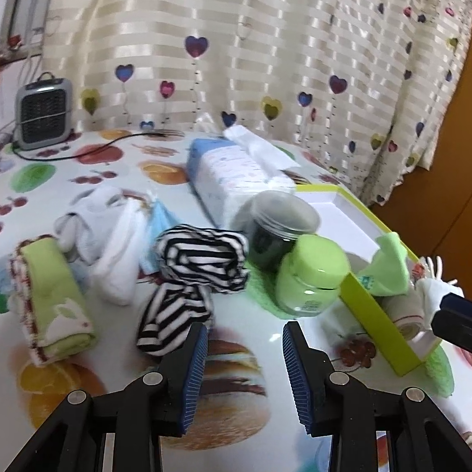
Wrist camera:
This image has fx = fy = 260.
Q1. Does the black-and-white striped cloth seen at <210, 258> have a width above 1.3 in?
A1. yes

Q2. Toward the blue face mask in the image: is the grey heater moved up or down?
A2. down

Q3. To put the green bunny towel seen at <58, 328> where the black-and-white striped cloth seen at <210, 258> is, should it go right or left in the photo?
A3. right

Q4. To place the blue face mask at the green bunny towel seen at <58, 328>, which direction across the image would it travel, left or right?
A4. left

